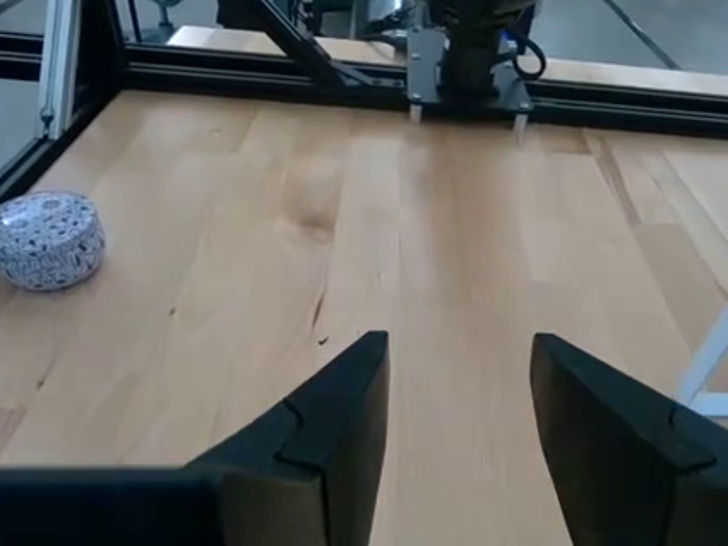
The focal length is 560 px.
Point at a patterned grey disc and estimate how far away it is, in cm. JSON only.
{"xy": [40, 238], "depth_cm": 31.7}
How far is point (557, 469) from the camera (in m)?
0.091
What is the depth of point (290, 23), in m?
0.522
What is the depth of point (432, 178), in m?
0.480
